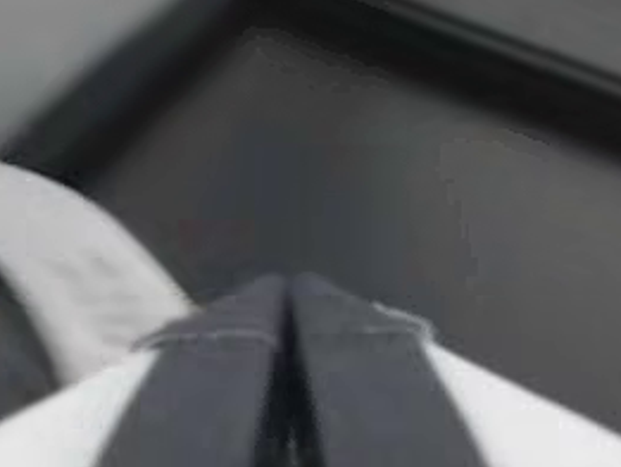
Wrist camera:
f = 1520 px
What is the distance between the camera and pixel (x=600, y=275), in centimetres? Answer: 56.3
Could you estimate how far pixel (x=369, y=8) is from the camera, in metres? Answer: 0.644
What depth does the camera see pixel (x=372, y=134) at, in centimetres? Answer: 60.5
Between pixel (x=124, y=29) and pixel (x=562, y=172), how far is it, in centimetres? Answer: 18.2
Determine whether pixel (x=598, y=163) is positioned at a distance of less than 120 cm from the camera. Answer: yes
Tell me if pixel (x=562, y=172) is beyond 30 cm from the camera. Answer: yes
